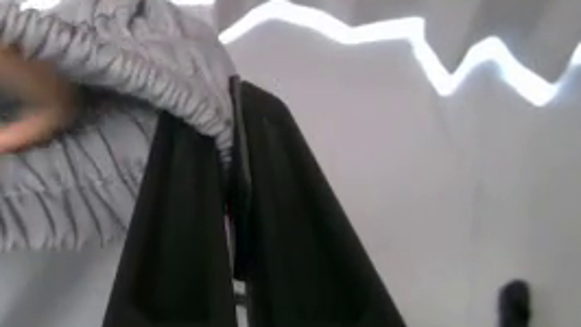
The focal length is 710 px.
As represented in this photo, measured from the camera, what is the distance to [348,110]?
1.31m

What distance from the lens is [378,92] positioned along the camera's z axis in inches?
52.54

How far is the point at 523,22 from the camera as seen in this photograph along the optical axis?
1314 mm

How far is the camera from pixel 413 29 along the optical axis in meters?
1.38

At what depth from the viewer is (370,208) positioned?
1.22 m

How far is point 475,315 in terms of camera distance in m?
1.15

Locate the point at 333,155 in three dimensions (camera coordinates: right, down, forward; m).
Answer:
(0.070, -0.015, 1.259)

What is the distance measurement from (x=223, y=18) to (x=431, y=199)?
1.694 feet

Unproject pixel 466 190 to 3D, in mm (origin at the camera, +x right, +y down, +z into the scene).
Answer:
(288, 43, 1256)

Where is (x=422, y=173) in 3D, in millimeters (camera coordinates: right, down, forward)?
(219, 14, 1264)

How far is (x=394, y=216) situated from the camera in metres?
1.22

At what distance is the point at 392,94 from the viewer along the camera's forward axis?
4.381 feet

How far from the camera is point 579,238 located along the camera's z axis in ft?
4.05
